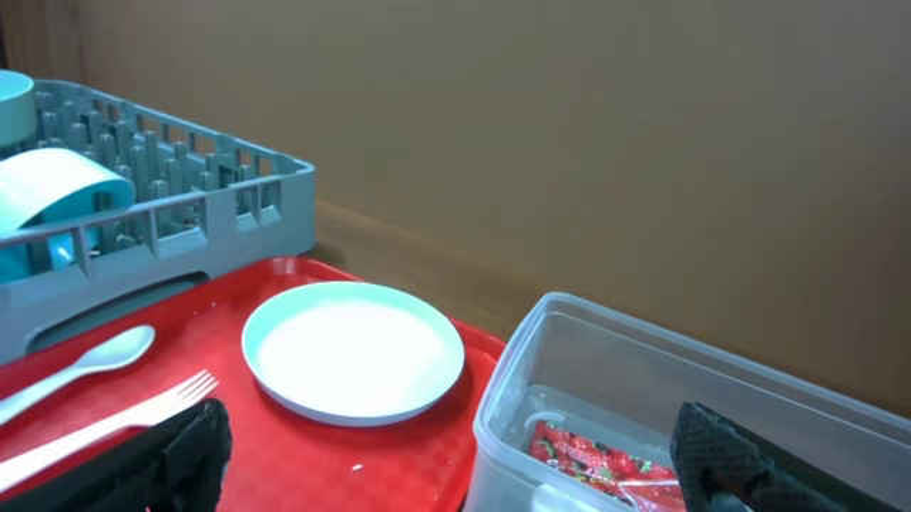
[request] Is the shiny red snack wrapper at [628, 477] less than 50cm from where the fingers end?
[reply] yep
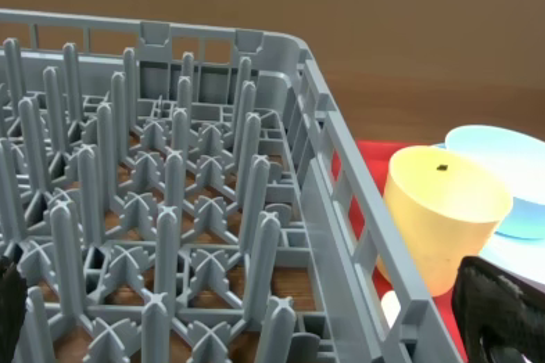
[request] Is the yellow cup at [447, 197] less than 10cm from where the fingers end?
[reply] nope
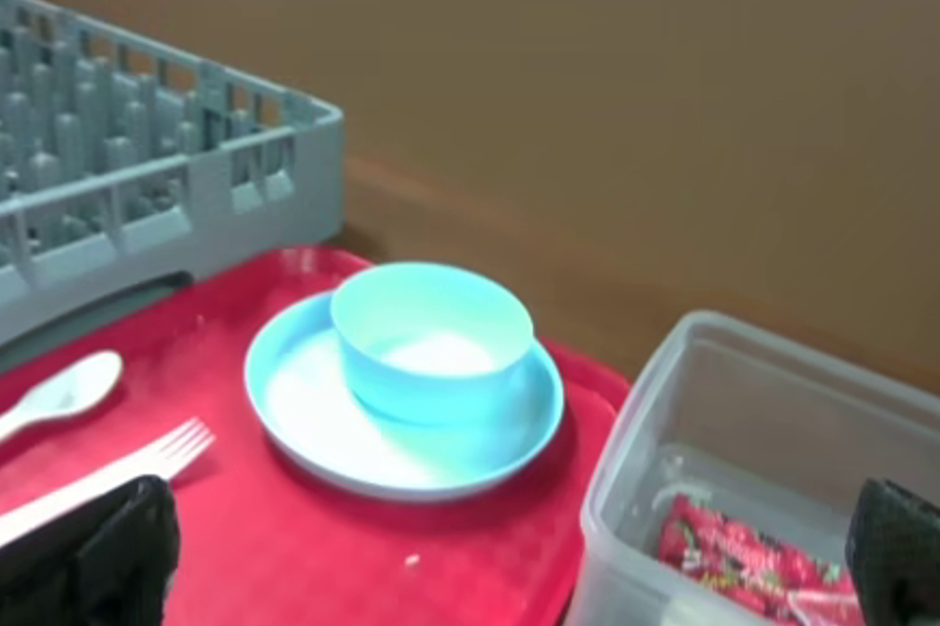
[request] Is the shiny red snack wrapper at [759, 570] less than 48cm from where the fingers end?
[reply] yep
